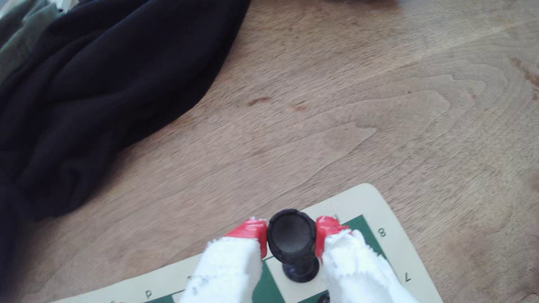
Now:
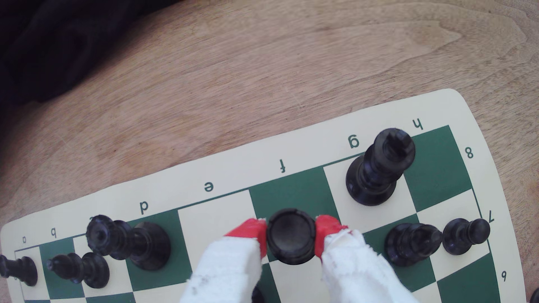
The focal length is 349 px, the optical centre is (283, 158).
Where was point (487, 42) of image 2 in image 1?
[404, 127]
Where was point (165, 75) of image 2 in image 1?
[147, 200]
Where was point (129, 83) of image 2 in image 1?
[123, 206]
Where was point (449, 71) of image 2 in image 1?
[364, 167]
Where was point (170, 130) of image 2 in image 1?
[157, 242]
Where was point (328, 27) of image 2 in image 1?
[262, 149]
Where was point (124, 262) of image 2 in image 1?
out of view
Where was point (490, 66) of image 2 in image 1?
[405, 150]
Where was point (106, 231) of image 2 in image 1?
out of view
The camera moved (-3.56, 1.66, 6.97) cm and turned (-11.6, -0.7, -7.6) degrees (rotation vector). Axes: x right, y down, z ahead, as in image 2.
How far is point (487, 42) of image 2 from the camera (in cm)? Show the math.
In image 1: (404, 127)
Lens distortion: too large to triangulate
Estimated depth ~ 18.9 cm
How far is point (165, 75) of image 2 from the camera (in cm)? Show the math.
In image 1: (147, 200)
Lens distortion: too large to triangulate
Estimated depth ~ 19.2 cm
